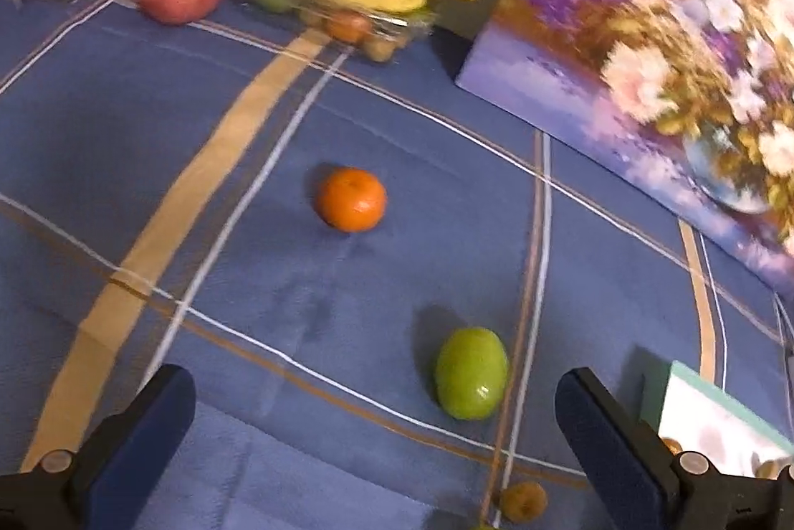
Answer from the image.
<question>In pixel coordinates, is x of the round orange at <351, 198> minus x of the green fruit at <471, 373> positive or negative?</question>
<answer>negative</answer>
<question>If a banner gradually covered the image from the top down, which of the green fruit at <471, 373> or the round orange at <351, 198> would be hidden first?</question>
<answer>the round orange</answer>
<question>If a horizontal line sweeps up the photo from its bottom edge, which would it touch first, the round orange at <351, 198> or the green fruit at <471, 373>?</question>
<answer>the green fruit</answer>
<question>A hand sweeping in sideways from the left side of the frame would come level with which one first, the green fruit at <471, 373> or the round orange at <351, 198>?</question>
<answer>the round orange</answer>
